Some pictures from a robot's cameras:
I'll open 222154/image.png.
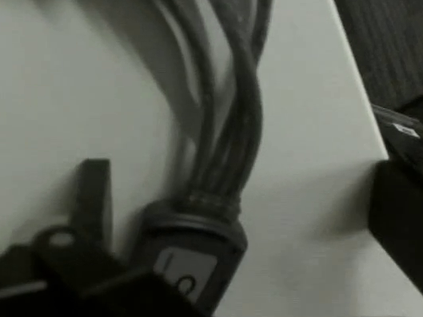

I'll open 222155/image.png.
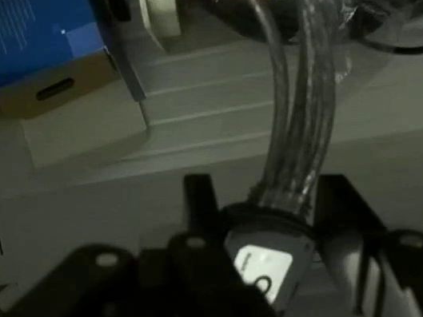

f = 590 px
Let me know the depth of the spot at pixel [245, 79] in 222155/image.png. 20.6 inches
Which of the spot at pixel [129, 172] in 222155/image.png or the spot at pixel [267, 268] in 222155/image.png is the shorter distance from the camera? The spot at pixel [267, 268] in 222155/image.png
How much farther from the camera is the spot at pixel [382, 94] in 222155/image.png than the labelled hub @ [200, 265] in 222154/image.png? 13.6 inches
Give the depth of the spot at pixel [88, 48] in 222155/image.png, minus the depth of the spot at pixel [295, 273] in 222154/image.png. 11.2 inches
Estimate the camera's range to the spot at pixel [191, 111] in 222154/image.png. 6.1 inches
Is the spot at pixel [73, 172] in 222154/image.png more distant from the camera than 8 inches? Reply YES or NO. NO
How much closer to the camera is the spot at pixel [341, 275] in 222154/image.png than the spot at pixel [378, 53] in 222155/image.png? 10.2 inches
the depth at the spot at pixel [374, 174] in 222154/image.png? 6.9 inches
